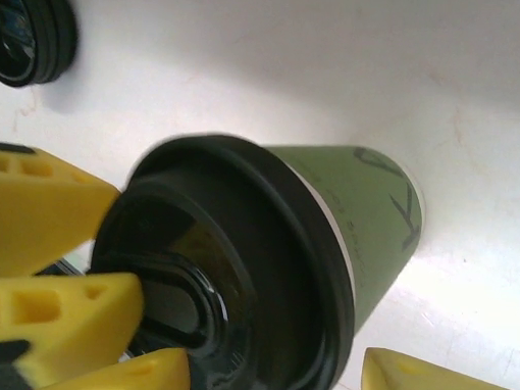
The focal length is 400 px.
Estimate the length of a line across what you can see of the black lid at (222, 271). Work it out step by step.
True span ≈ 7.7 cm
Edge pixels: (131, 179), (333, 384)
Apparent span = √((333 − 131)² + (384 − 179)²) = 288 px
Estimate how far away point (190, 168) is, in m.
0.105
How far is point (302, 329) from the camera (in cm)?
9.5
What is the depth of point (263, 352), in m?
0.091
